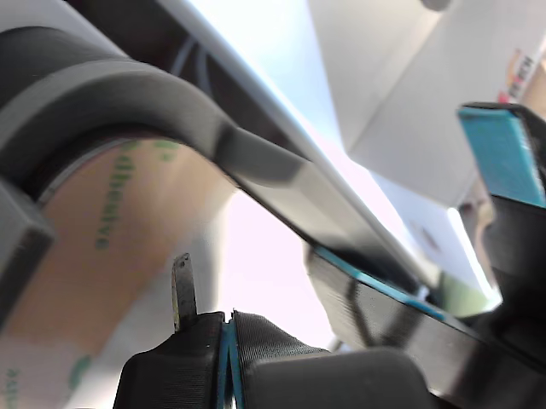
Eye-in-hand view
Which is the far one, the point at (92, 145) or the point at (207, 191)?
the point at (207, 191)

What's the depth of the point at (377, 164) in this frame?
32.2 cm

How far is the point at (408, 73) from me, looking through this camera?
33.5 cm

